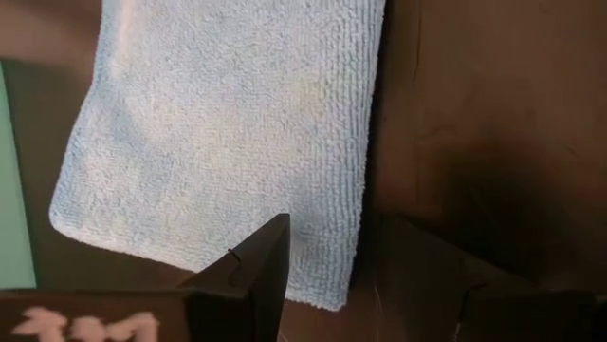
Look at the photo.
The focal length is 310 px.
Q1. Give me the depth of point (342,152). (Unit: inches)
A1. 4 in

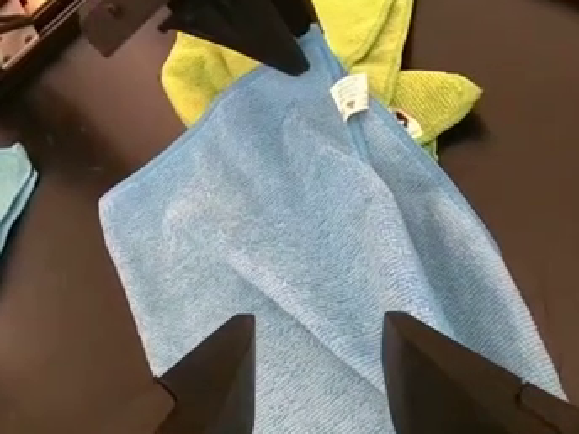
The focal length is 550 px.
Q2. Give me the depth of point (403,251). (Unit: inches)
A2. 9 in

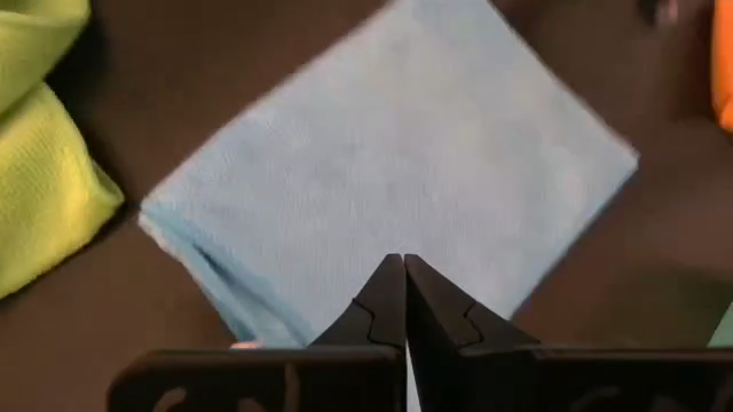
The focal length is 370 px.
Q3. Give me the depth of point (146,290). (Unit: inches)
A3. 6 in

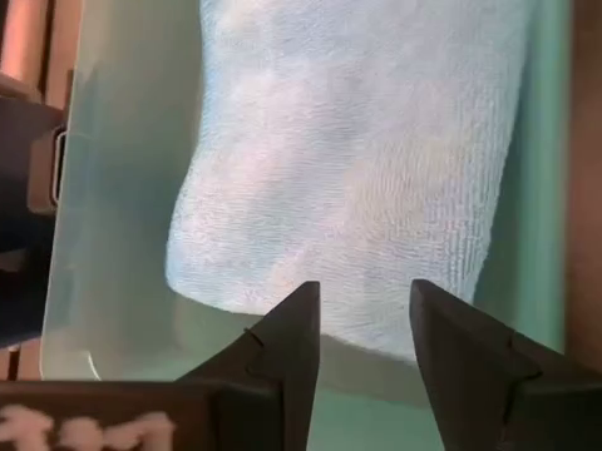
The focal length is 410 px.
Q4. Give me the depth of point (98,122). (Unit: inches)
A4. 9 in

